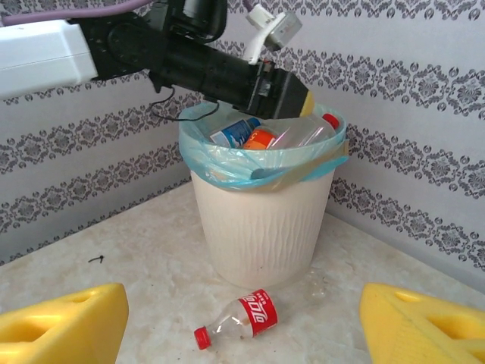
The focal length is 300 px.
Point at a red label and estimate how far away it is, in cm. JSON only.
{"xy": [258, 305], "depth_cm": 46.6}
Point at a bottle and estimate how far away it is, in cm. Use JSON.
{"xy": [289, 133], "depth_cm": 48.9}
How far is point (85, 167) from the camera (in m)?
0.737
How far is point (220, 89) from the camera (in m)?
0.353
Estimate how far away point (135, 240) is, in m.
0.686
